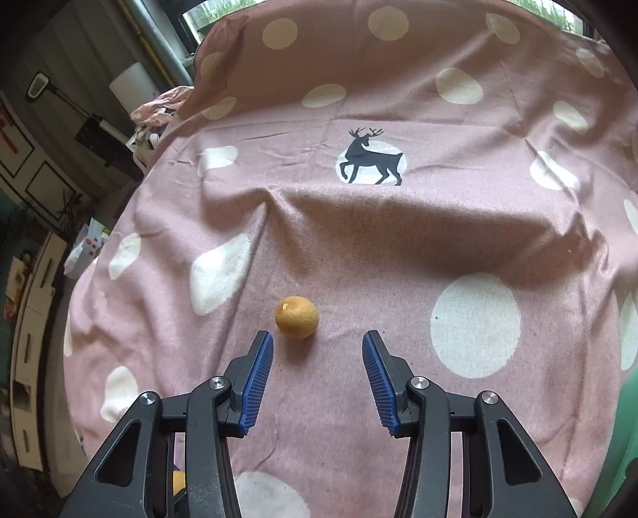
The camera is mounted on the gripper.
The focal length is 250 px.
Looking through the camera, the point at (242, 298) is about 156 millimeters away.
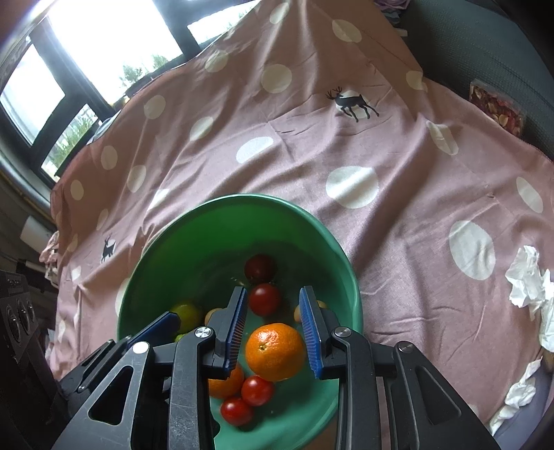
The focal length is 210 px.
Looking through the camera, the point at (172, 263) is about 197 millimeters away.
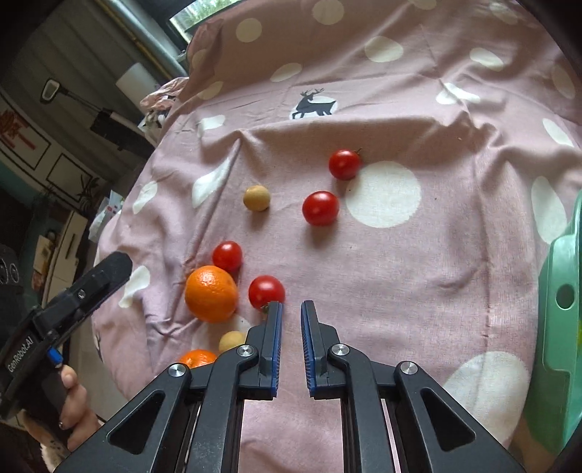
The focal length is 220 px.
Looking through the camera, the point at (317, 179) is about 211 millimeters away.
